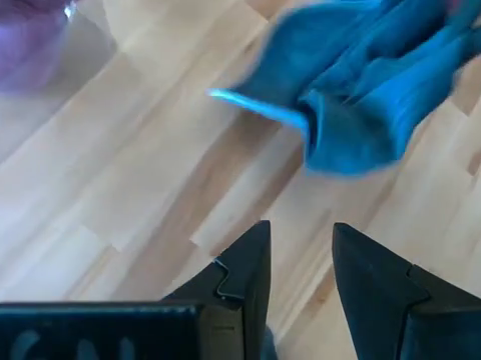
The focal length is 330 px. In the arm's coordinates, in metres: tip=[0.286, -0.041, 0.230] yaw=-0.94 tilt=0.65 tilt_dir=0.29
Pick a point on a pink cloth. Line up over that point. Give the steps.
Pink cloth: at (10, 30)
Spot straight below the gripper: (234, 259)
Offset right in the image ≈ -0.182 m
Offset up in the image ≈ 0.161 m
Image right, in the arm's axes = (cos(yaw), sin(yaw)) = (cos(-0.94), sin(-0.94)) = (0.590, -0.808)
Image up, in the arm's axes = (-sin(yaw), cos(yaw)) = (0.808, 0.590)
Move = offset right × image right + offset up × image up = -0.182 × (0.590, -0.808) + 0.161 × (0.808, 0.590) = (0.023, 0.242) m
Target = tip + move = (0.286, -0.041) + (0.023, 0.242) = (0.309, 0.201) m
Length of the move = √(0.023² + 0.242²) = 0.243 m
Lined up before moving (within 0.02 m)? 0.243 ≥ 0.02, so no
